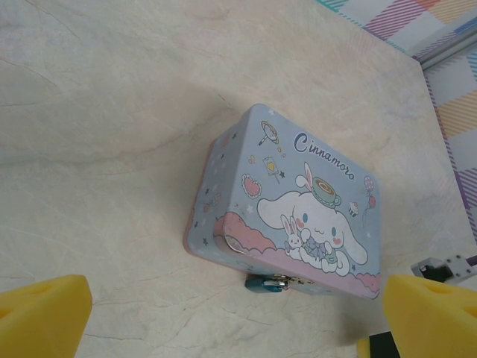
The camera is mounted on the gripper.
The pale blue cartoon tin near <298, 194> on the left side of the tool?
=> no
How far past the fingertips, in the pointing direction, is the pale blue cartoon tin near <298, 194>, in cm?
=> 14.7
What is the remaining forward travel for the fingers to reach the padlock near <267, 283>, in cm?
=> 12.3
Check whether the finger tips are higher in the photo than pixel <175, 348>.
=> yes
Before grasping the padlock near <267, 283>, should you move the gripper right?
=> yes
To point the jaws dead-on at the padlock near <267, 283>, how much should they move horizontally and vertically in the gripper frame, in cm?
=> 2.8 to the right, 12.2 down
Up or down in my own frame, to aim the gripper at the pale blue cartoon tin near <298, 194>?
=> down
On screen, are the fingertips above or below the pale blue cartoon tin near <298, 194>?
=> below
